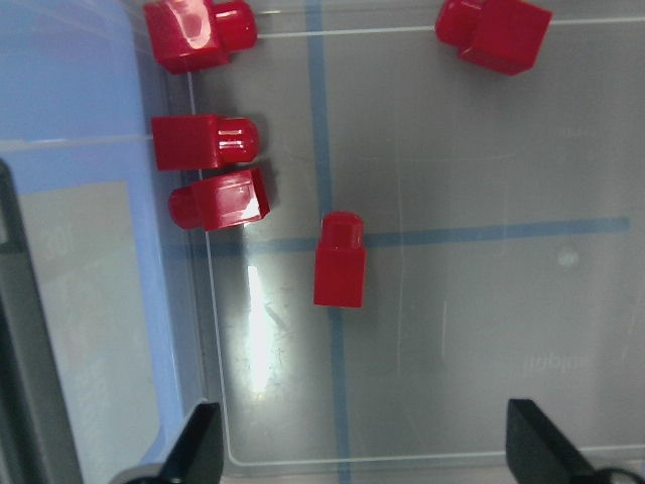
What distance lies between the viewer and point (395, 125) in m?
0.304

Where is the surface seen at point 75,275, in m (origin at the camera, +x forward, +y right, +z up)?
(0.199, -0.106, -0.014)

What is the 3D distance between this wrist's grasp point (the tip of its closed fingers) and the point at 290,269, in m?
0.174

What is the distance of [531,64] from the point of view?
26.1cm

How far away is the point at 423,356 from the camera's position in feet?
1.115

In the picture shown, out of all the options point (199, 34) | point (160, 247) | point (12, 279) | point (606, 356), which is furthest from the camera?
point (606, 356)

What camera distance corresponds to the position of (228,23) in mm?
260

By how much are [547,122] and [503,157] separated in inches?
1.38

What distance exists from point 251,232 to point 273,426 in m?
0.149

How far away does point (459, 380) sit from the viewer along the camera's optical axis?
1.128 feet

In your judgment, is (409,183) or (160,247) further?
(409,183)

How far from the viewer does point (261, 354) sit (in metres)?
0.339

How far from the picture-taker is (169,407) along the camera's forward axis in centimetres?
29.8

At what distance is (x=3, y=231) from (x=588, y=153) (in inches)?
12.72

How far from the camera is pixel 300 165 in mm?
310

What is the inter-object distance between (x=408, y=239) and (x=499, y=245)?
0.206 ft

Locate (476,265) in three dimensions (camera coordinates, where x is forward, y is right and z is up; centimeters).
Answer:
(32.5, 10.5, -1.5)

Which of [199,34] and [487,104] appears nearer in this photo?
[199,34]

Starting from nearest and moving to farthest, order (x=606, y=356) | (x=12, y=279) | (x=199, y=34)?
1. (x=12, y=279)
2. (x=199, y=34)
3. (x=606, y=356)

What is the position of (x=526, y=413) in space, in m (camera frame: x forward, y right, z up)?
(0.133, 0.057, -0.048)

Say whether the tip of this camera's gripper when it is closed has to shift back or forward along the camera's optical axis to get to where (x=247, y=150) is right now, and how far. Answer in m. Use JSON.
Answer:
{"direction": "forward", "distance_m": 0.120}

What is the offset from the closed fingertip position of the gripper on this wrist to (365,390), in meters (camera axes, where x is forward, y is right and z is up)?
(0.185, 0.017, -0.051)

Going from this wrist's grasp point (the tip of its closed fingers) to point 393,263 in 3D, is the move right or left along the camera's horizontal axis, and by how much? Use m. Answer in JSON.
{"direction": "right", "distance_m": 0.035}

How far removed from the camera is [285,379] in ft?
1.127

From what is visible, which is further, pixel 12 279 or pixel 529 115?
pixel 529 115

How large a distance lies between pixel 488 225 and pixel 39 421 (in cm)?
27.3

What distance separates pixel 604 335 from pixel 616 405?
0.059 m
